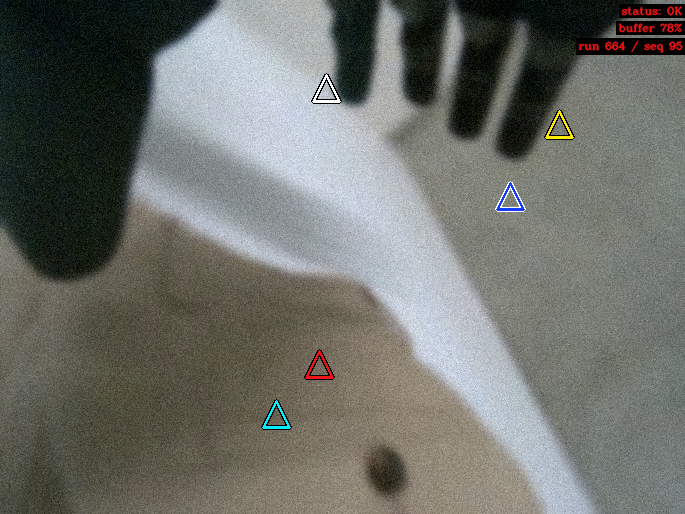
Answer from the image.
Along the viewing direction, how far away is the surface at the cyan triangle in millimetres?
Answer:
244 millimeters
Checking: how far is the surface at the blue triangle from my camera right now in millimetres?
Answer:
713 millimeters
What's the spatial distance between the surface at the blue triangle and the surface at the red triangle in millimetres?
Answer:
545 millimeters
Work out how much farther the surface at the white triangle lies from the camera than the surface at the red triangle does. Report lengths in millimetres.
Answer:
455 millimeters
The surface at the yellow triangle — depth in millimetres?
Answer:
687 millimeters
